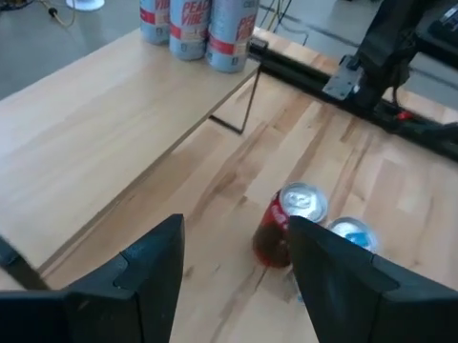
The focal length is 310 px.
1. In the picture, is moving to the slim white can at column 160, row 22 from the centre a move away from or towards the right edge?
away from
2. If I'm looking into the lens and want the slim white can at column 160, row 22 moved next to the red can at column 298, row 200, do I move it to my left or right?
left
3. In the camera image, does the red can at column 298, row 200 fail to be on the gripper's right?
no
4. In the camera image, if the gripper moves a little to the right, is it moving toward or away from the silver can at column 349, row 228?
toward
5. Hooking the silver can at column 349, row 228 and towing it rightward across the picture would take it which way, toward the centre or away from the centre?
away from the centre
